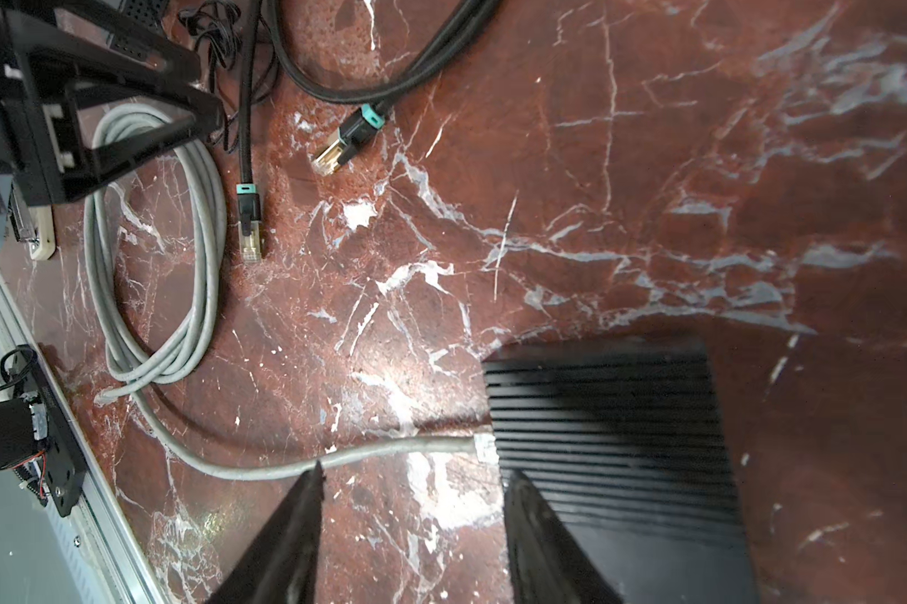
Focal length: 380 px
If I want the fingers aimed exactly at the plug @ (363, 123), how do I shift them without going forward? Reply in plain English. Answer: Centering the claw on the plug @ (363, 123) means moving it 0.019 m left and 0.066 m up.
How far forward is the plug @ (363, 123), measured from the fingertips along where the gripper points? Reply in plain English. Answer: Counting only the direction the gripper points, the plug @ (363, 123) is ahead of the jaw tips by 0.130 m.
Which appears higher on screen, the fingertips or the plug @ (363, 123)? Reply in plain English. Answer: The plug @ (363, 123) is higher in the image.
